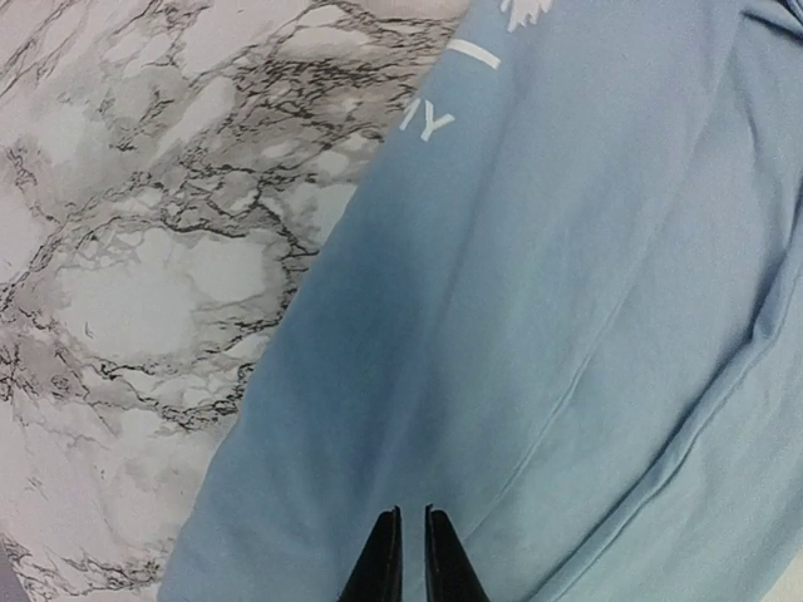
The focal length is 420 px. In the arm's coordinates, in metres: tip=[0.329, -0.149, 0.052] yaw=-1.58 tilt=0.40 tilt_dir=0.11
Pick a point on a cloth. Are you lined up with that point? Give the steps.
Cloth: at (540, 339)
Going straight down, the gripper lands at: (421, 458)
Error right in the image ~ 0.041 m
Error up in the image ~ 0.040 m
Image right, in the arm's axes = (cos(yaw), sin(yaw)) = (cos(-1.58), sin(-1.58)) = (-0.009, -1.000)
Image up, in the arm's axes = (-sin(yaw), cos(yaw)) = (1.000, -0.009)
Move = error right * image right + error up * image up = 0.041 * (-0.009, -1.000) + 0.040 * (1.000, -0.009) = (0.040, -0.041) m
New position = tip + move = (0.329, -0.149) + (0.040, -0.041) = (0.369, -0.190) m
Distance to move = sqrt(0.040**2 + (-0.041)**2) = 0.057 m
Lined up (within 0.02 m)? 0.057 >= 0.02, so no
